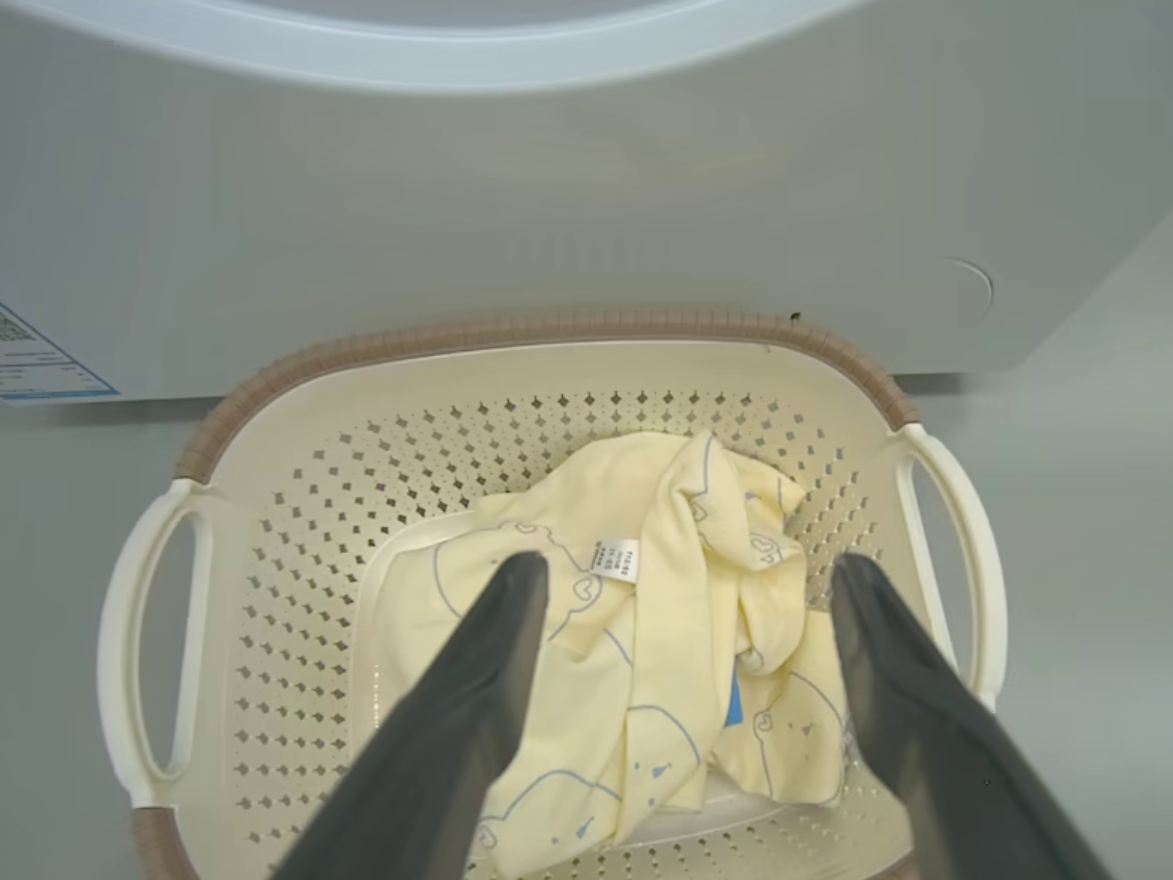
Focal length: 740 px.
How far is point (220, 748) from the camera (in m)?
0.260
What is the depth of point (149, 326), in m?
0.329
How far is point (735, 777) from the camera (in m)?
0.326
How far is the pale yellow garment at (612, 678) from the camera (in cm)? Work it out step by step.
Actual size ≈ 16.1 cm
Opposite edges: (561, 464), (645, 817)
Apparent size = sqrt((645 - 561)^2 + (817 - 464)^2) = 363 px
Distance = focal length * actual size / apparent size = 740 * 16.1 / 363 = 32.8 cm
